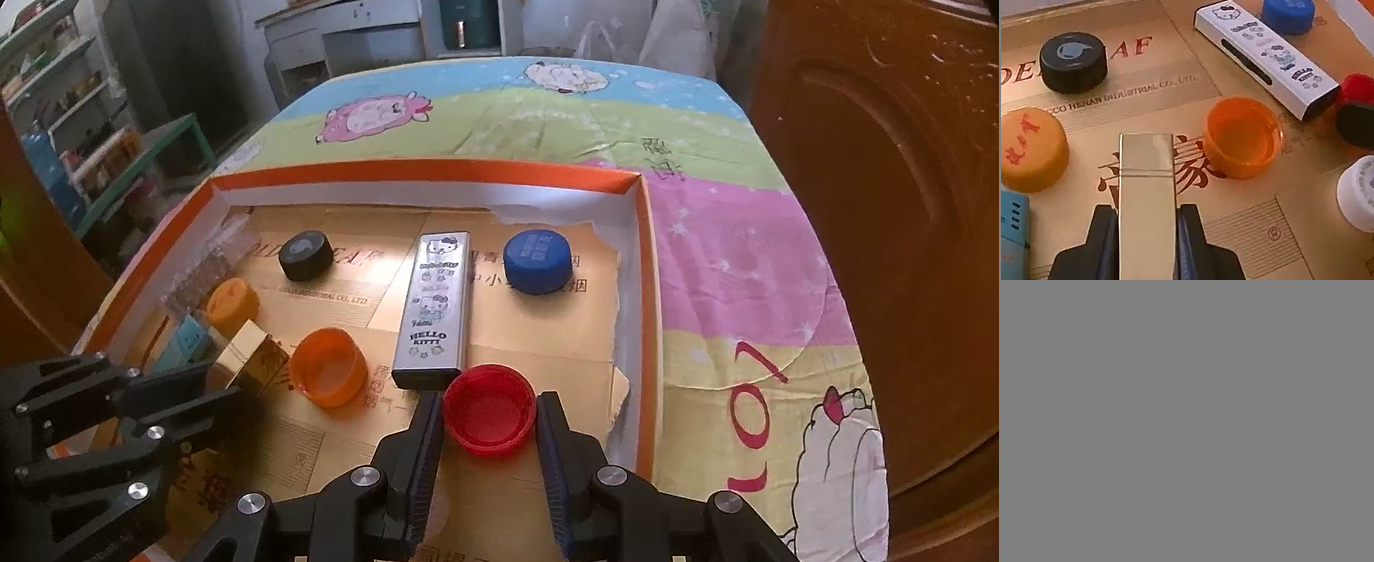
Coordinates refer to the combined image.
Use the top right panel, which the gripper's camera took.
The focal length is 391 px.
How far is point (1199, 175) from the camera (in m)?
0.14
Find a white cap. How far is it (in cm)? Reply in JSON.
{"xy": [1372, 192], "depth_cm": 12.8}
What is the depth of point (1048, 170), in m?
0.13
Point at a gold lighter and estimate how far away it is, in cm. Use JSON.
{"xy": [1147, 224], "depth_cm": 11.3}
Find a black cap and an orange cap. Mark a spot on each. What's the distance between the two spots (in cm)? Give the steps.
Black cap: at (1073, 61), depth ≈ 16.0 cm
Orange cap: at (1027, 149), depth ≈ 13.0 cm
Gap in the image plane ≈ 3.6 cm
Depth gap = 16.0 − 13.0 = 3.0 cm
Straight-line distance = √(gap in the image plane² + depth gap²) = √(3.6² + 3.0²) = 4.7 cm
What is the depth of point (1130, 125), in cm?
15.4
